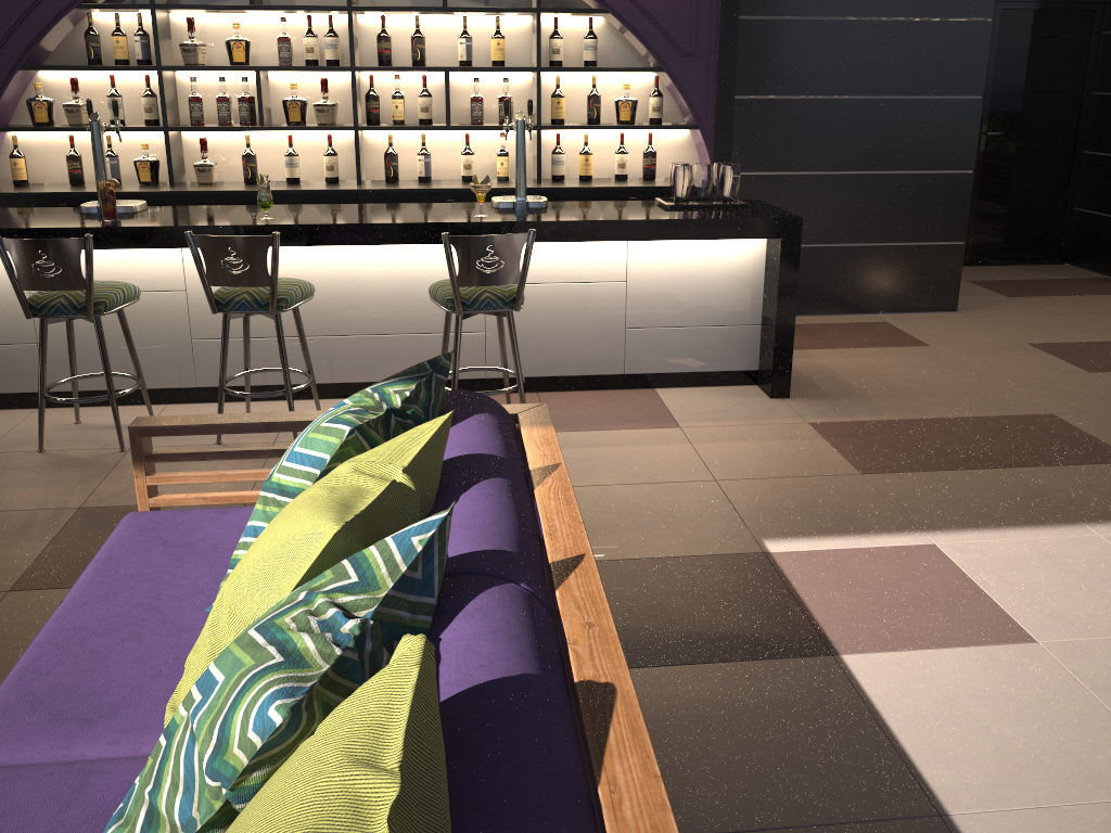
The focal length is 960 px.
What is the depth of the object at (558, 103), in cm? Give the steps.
Edge pixels: (558, 76), (557, 125)
Physical size ≈ 30.7 cm
Size in pixels = sqrt((558 - 557)^2 + (125 - 76)^2) = 49 px
Distance from the camera = focal length * physical size / size in pixels = 960 * 30.7 / 49 = 601.5 cm
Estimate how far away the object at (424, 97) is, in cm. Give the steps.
Edge pixels: (424, 75), (425, 125)
Physical size ≈ 30.9 cm
Size in pixels = sqrt((425 - 424)^2 + (125 - 75)^2) = 50 px
Distance from the camera = focal length * physical size / size in pixels = 960 * 30.9 / 50 = 593.3 cm
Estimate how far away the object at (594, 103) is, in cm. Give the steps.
Edge pixels: (594, 76), (593, 125)
Physical size ≈ 30.4 cm
Size in pixels = sqrt((594 - 593)^2 + (125 - 76)^2) = 49 px
Distance from the camera = focal length * physical size / size in pixels = 960 * 30.4 / 49 = 595.6 cm
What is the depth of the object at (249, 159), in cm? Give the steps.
Edge pixels: (248, 134), (251, 184)
Physical size ≈ 30.4 cm
Size in pixels = sqrt((251 - 248)^2 + (184 - 134)^2) = 50 px
Distance from the camera = focal length * physical size / size in pixels = 960 * 30.4 / 50 = 583.7 cm
